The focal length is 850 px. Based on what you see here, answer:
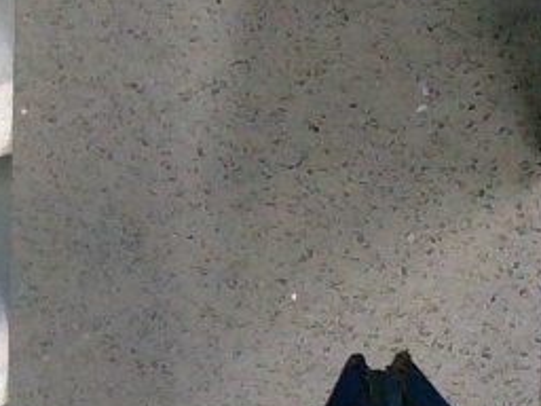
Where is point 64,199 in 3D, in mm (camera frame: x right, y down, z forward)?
(-92, -1, 380)

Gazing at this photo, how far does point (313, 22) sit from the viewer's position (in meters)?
0.299

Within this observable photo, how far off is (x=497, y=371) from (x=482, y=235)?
5.1cm

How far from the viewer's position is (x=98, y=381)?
402 mm

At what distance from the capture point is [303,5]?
0.299 m

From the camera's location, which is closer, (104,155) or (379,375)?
(379,375)

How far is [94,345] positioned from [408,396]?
1.066 feet

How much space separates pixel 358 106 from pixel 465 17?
4.9 cm

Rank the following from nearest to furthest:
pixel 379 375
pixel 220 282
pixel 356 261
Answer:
pixel 379 375 < pixel 356 261 < pixel 220 282

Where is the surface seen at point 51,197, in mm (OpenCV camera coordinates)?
(-98, -2, 383)

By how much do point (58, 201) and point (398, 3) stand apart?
0.599ft

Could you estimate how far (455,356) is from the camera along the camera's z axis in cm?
30.7

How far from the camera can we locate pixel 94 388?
1.327ft

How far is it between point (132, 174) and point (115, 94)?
0.034 m

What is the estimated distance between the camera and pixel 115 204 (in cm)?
36.6

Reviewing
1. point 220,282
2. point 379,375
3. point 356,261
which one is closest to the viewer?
point 379,375

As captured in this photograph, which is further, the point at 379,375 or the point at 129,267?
the point at 129,267

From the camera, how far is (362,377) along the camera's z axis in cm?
9.3

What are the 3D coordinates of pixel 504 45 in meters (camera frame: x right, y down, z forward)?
(0.075, -0.051, 0.269)

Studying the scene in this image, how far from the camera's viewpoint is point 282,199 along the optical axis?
0.325 m

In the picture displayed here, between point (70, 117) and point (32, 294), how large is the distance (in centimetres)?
9.5

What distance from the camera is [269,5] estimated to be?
0.305 metres

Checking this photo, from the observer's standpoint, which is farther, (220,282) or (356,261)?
(220,282)
